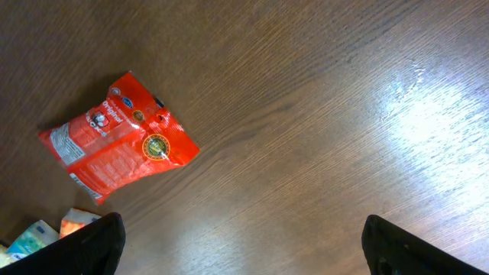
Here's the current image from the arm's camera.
[request] Would the gripper's fingertips stop short of the red snack bag at [124, 142] on a forward move of 6.7 centimeters?
[reply] yes
[request] In the photo, does the red snack bag at [124, 142] sit to the right or to the left of the fingertips?
[reply] left
[request] Right or left? Which way must the packet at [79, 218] be moved for it to appear horizontally centred in the photo?
[reply] right
[request] Ignoring left and right, is the red snack bag at [124, 142] up or down from the packet in the picture?
[reply] up
[request] Would the fingertips go beyond being level with the packet if the gripper moved 9.1 centimeters the way it points?
[reply] no
